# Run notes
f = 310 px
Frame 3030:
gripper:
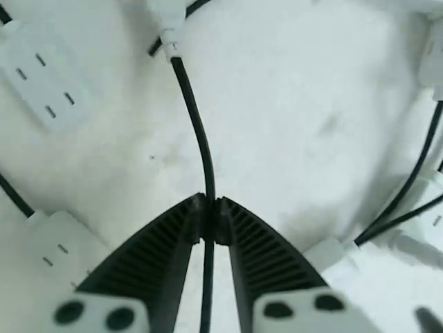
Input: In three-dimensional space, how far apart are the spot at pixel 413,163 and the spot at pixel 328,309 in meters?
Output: 0.154 m
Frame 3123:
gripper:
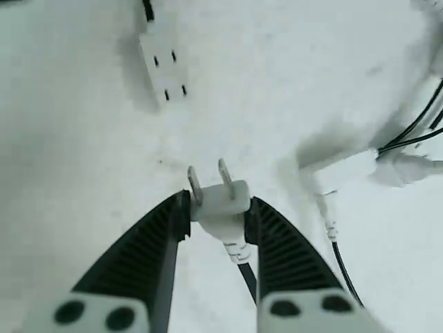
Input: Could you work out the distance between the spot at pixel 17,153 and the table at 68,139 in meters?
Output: 0.034 m
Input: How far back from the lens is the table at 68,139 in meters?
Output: 0.220 m
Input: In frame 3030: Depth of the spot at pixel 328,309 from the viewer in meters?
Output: 0.074 m
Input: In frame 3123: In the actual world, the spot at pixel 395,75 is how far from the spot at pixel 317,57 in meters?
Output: 0.072 m
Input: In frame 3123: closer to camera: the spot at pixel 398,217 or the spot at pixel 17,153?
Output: the spot at pixel 17,153
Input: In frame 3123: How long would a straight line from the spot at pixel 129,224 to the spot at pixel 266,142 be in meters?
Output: 0.121 m
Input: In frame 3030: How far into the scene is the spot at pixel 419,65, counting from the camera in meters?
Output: 0.179 m
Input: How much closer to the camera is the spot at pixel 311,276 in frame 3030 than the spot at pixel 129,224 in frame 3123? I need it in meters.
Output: 0.142 m
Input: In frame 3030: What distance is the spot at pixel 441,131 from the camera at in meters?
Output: 0.188 m
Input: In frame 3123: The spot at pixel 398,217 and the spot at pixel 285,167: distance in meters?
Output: 0.113 m
